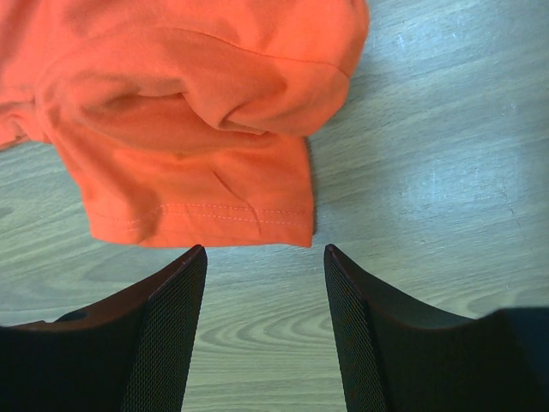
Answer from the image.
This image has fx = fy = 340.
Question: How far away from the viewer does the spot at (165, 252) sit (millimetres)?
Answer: 228 millimetres

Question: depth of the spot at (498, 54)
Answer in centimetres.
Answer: 15.0 centimetres

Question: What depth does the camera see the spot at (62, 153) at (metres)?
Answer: 0.176 metres

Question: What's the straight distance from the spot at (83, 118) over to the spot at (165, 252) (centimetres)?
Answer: 10.9 centimetres

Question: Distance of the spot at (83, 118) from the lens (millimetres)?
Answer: 145 millimetres

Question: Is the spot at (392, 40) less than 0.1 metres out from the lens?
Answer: no

